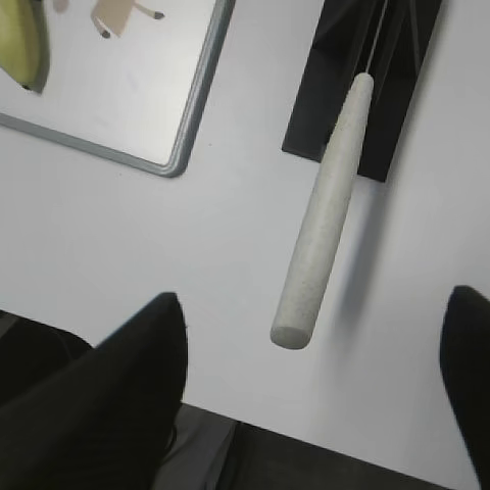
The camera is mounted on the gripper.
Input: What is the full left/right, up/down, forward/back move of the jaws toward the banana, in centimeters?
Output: left by 18.4 cm; up by 5.1 cm; forward by 24.4 cm
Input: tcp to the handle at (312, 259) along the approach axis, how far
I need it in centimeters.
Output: approx. 9.1 cm
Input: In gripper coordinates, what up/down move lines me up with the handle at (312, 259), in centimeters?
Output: down by 2.9 cm
